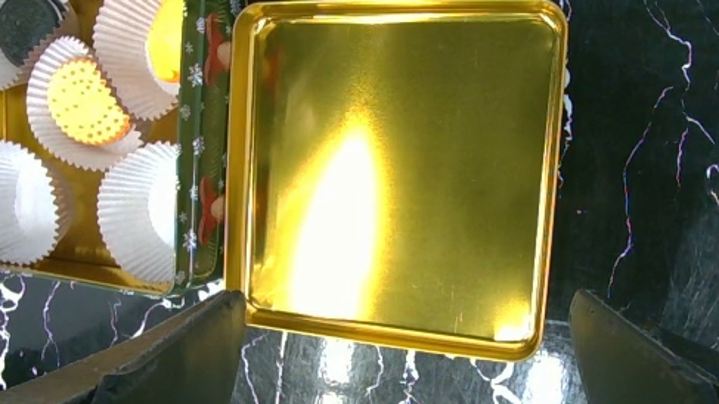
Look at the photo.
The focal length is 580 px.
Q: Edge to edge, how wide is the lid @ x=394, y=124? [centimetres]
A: 17.2cm
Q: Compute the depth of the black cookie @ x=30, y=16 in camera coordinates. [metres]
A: 0.335m
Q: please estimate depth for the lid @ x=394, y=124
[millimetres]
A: 302mm
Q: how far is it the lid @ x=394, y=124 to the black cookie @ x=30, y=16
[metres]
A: 0.229m
